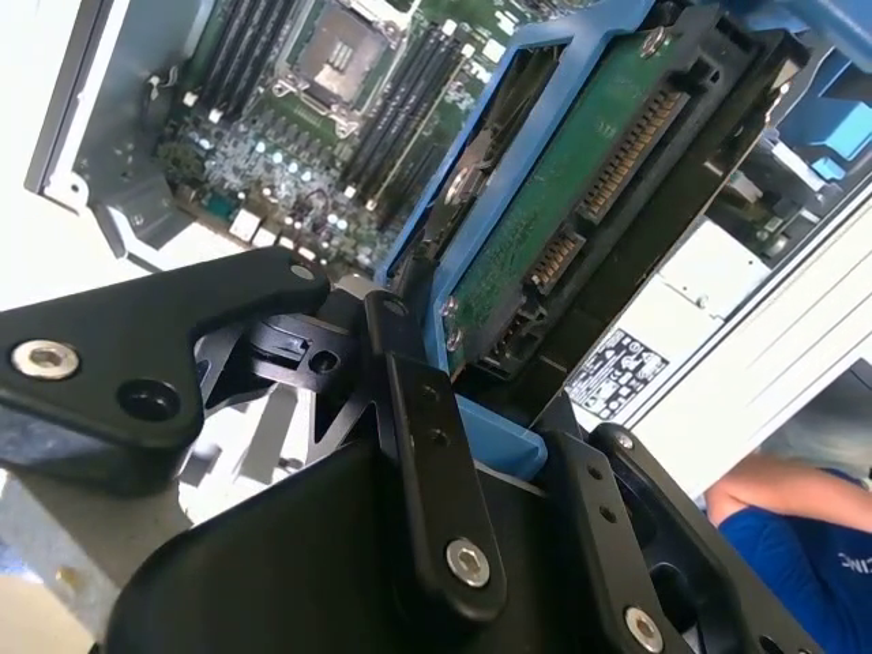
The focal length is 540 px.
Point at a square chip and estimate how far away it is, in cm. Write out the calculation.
Location: (344, 51)
Edge pixels: (309, 40), (367, 75)
Span in pixels = sqrt((367 - 309)^2 + (75 - 40)^2) = 68 px
Real span ≈ 5.0 cm
Distance from the camera = focal length * real span / span in pixels = 540 * 5.0 / 68 = 39.7 cm
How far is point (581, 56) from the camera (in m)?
0.131
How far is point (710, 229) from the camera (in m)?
0.331
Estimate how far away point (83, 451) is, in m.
0.062
